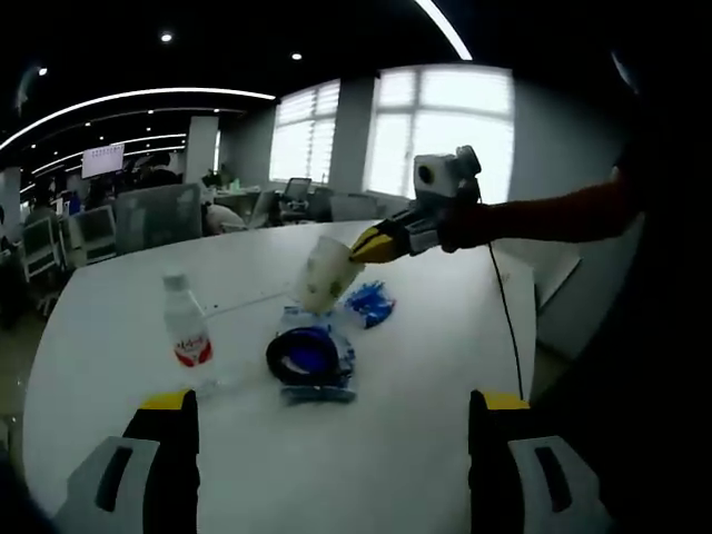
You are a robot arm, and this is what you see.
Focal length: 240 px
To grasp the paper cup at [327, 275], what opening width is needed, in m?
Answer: Approx. 0.056 m.
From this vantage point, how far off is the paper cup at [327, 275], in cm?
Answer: Approx. 26.5 cm.
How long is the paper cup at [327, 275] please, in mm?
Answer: Approx. 84 mm.
